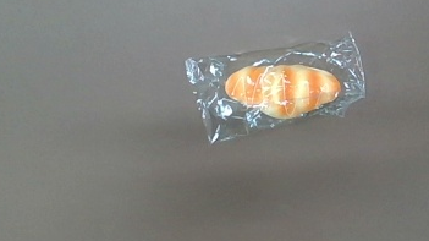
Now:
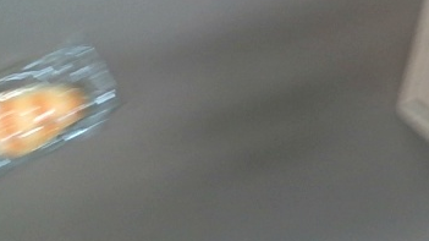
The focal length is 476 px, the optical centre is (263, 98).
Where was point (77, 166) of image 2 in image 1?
[317, 139]
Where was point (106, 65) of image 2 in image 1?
[362, 62]
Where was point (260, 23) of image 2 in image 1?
out of view
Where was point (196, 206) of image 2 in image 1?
[398, 197]
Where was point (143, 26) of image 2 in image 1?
[404, 38]
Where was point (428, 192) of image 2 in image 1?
out of view
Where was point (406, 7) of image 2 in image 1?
out of view
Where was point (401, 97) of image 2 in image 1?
out of view
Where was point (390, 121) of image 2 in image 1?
out of view
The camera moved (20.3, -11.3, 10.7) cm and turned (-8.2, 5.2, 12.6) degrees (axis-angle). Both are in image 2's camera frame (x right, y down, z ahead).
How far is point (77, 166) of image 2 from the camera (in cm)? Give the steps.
Same point in image 1: (317, 139)
Lens distortion: small
Corrected for the turn = (317, 139) rotated by (8.2, -5.2, -12.6) degrees = (274, 63)
Parallax in x = 274 − 77 = 197 px
Pixels from centre = 274 − 263 = 11 px
Depth = (focal length × move right − pixels from centre × move ahead) / parallax = (476 × 20.3 − 11 × 10.7) / 197 = (9662.8 − 117.7) / 197 = 9545.1 / 197 = 48.5 cm
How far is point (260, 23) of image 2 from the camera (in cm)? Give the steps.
Same point in image 1: out of view, so can't triangulate
Depth by eye ≈ 46.8 cm
